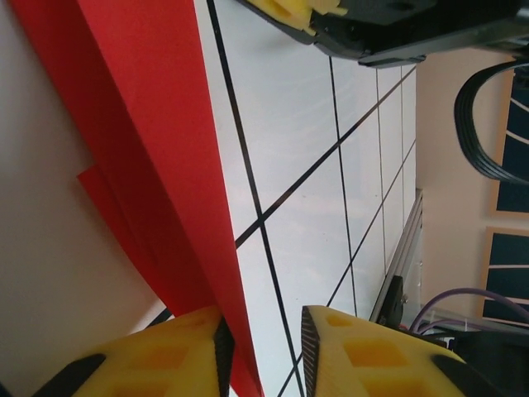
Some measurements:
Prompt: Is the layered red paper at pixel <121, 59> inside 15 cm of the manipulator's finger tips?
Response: Yes.

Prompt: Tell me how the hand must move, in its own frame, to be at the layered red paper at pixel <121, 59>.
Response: 3.3 cm to the left, 6.8 cm up, 0.9 cm forward.

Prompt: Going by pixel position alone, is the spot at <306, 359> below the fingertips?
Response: Yes.

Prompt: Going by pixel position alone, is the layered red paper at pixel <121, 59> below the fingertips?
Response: No.

